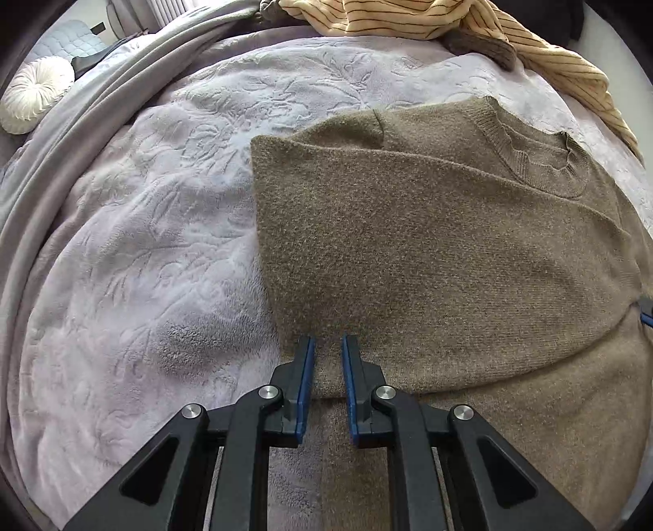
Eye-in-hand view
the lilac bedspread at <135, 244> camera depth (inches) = 6.5
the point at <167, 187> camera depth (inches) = 6.8
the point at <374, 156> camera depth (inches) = 6.0
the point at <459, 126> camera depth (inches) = 6.3
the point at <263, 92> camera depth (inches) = 8.5
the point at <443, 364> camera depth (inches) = 4.7
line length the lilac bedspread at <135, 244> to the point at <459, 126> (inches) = 11.2
